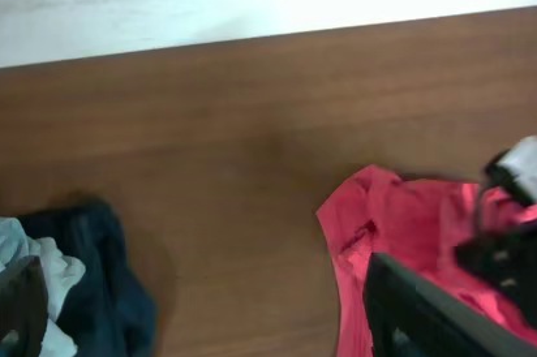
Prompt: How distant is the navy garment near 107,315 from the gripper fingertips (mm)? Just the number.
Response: 398

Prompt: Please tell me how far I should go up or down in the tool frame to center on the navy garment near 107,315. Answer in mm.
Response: down by 300

